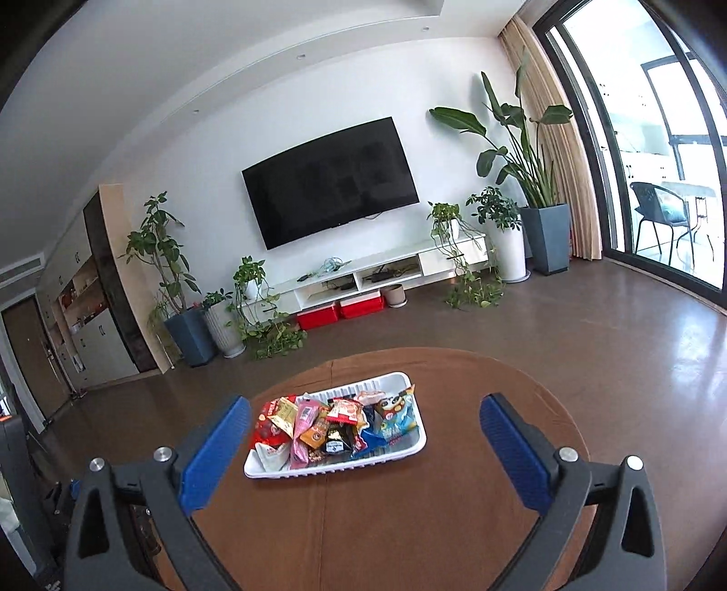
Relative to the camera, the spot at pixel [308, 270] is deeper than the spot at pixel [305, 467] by 1.94 meters.
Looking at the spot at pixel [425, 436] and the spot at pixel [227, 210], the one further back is the spot at pixel [227, 210].
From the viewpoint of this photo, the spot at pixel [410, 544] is 0.22 meters away.
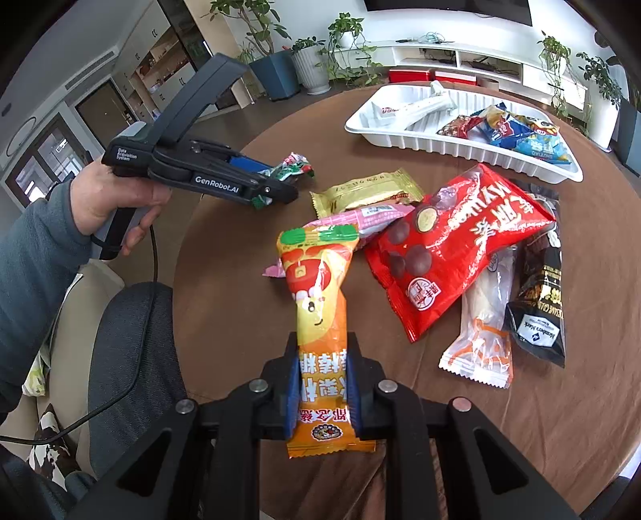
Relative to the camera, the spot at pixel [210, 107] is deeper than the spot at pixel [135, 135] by 2.36 meters.
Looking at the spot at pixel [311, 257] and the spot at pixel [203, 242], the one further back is the spot at pixel [203, 242].
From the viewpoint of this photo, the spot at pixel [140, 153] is 0.12 meters away.
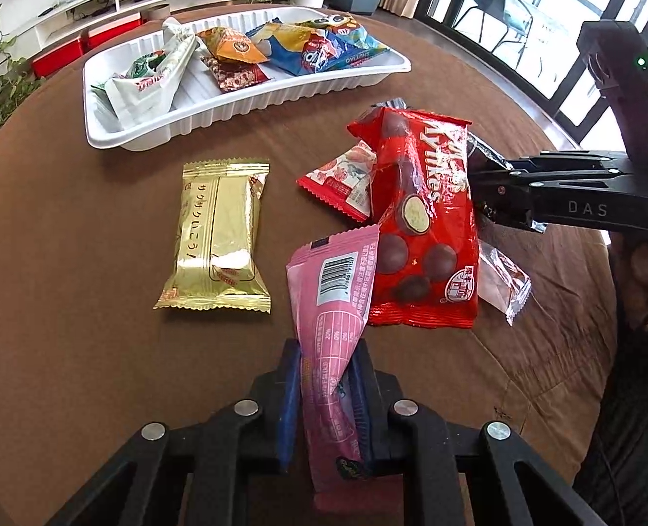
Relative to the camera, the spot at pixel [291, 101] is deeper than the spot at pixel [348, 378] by 0.12 meters.
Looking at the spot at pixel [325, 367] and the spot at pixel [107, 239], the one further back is the spot at pixel [107, 239].
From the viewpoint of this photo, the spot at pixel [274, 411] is 0.07 meters away.
